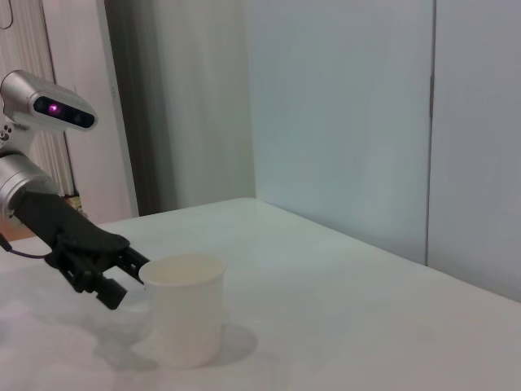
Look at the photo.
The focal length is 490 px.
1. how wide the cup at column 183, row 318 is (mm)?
64 millimetres.
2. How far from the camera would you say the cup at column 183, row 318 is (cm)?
41.2 centimetres.
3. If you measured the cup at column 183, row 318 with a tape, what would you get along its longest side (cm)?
10.0 centimetres.
